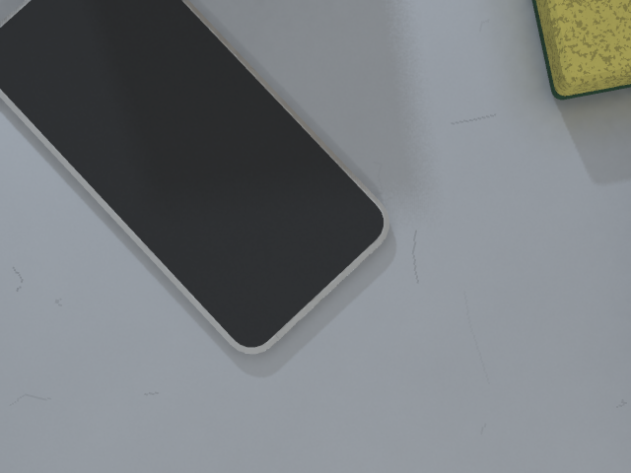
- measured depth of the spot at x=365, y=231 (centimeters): 52.3
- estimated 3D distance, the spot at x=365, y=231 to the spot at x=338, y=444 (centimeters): 7.3
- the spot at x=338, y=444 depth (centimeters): 52.3
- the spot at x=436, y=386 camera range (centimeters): 52.6
